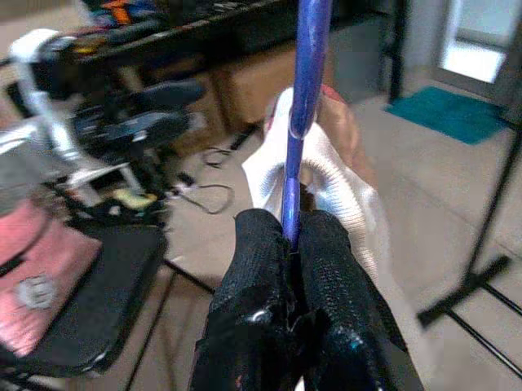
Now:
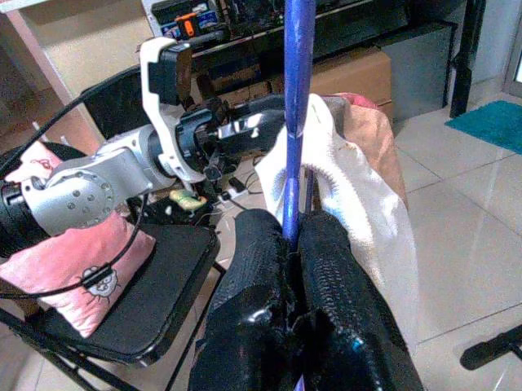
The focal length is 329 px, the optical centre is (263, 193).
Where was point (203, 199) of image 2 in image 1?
[152, 197]
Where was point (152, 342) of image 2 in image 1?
[101, 349]
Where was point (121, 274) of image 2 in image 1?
[63, 282]
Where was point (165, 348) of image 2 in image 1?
[117, 354]
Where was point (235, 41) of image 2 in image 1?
[173, 29]
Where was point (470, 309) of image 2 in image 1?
[411, 280]
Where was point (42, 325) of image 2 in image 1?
out of view
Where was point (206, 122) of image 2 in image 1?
moved
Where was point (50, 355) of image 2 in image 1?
out of view
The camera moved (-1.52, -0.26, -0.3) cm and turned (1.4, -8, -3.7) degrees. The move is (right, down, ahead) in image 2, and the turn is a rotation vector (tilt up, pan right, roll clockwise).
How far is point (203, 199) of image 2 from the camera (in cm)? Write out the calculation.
Match in image 1: (152, 197)
Lens distortion: small
Corrected for the turn = (152, 197) rotated by (-1.4, 8, 3.7) degrees = (201, 199)
Parallax in x = 201 − 203 = -2 px, too small to triangulate
Depth ≈ 153.9 cm
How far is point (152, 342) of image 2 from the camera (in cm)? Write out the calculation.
Match in image 1: (101, 349)
Lens distortion: small
Corrected for the turn = (101, 349) rotated by (-1.4, 8, 3.7) degrees = (144, 341)
Parallax in x = 144 − 152 = -8 px, too small to triangulate
Depth ≈ 69.6 cm
